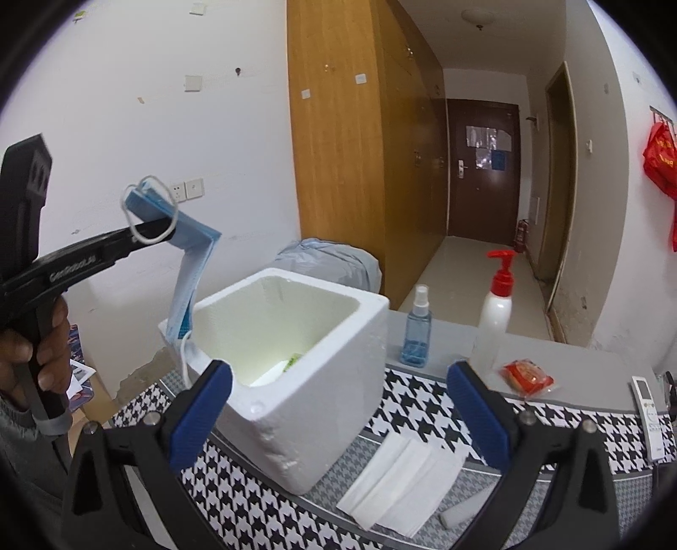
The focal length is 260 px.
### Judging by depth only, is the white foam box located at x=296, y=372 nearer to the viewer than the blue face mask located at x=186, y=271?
yes

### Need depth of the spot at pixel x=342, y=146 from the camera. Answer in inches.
Depth: 49.9 in.

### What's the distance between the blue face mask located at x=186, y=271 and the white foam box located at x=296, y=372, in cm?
roughly 12.9 cm

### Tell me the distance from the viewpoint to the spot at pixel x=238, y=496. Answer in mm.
Estimated at 199 mm.

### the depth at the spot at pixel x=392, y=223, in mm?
Looks like 1463 mm.

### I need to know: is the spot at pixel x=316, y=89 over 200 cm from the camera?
no

